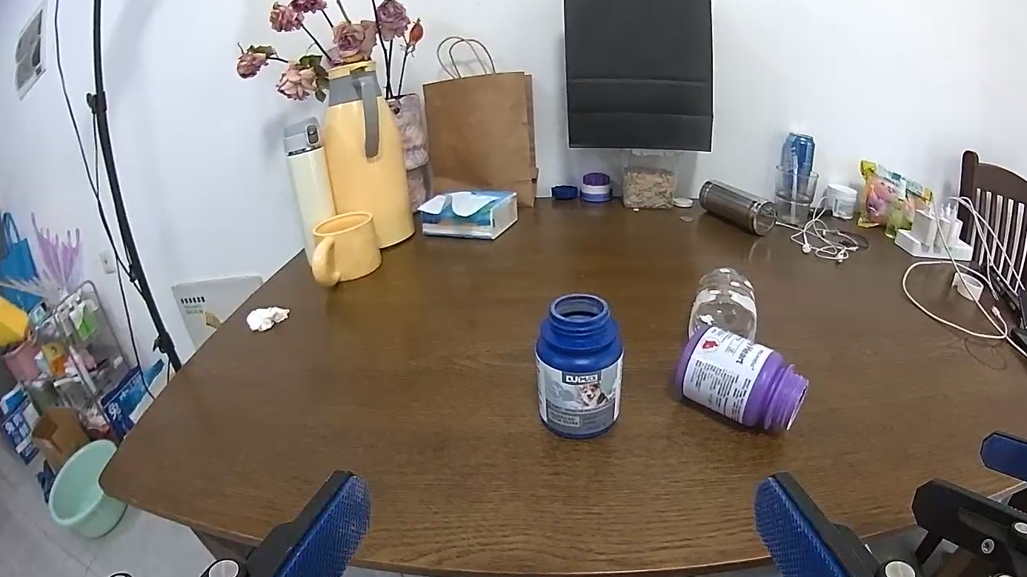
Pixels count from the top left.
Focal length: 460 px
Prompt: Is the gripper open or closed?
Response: The gripper is open.

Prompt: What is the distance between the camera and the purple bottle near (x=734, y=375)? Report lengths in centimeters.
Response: 32.0 cm.

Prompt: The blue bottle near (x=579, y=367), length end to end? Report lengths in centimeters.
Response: 10.9 cm.

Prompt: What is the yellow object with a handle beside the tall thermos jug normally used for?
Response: Holding drinks

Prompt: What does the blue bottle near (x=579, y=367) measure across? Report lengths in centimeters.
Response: 6.0 cm.

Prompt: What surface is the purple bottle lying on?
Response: A brown wooden table

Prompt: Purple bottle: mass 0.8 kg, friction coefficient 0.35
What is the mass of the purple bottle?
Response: 0.8 kg

